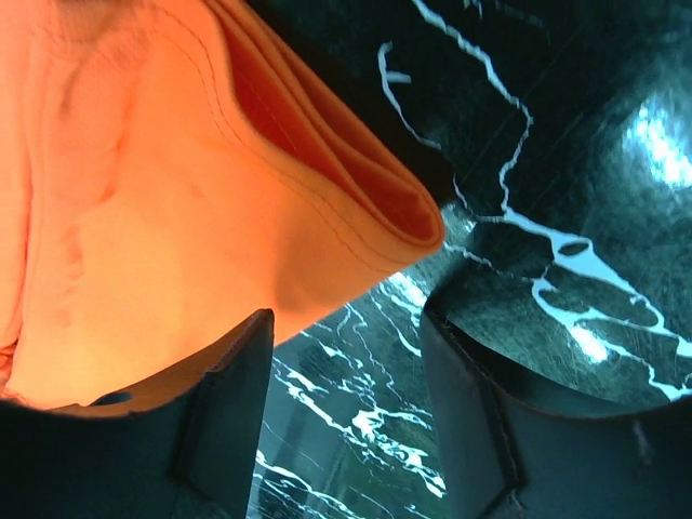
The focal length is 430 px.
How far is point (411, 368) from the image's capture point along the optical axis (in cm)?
17.4

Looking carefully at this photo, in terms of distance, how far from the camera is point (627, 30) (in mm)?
79

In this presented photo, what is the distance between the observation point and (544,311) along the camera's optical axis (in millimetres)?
130

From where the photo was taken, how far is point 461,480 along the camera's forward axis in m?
0.098

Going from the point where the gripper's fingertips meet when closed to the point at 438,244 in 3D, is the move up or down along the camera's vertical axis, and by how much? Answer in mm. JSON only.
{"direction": "up", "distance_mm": 24}

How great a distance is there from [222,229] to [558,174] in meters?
0.103

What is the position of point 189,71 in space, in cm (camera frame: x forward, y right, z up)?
(10.8, -4.1, 4.9)

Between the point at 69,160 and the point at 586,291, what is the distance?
0.166m

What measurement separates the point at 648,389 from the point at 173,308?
18.9 centimetres

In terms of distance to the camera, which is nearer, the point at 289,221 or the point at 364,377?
the point at 289,221

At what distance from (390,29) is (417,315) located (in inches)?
3.64

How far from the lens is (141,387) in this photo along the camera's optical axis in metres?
0.083

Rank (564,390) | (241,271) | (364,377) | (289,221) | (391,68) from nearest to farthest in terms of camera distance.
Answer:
(564,390) < (391,68) < (289,221) < (241,271) < (364,377)

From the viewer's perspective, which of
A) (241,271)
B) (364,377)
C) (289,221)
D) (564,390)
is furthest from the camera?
(364,377)

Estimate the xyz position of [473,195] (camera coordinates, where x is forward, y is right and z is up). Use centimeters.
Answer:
(11.3, 3.3, 1.8)

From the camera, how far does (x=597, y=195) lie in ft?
0.331

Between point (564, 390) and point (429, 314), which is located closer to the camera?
point (564, 390)

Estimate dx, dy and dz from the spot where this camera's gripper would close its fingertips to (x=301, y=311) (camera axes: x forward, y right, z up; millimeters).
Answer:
(-1, -15, 3)

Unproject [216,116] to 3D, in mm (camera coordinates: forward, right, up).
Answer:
(109, -35, 38)

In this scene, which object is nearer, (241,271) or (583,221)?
(583,221)

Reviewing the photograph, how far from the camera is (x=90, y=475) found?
0.167 feet

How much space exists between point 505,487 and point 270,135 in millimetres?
90

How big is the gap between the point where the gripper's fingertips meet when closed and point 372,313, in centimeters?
1.5

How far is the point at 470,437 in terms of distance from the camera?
0.090 m

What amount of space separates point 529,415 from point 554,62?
2.78 inches

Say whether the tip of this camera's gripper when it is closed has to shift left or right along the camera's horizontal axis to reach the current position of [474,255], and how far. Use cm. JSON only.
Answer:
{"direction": "right", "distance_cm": 3.9}

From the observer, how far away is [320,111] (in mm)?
105
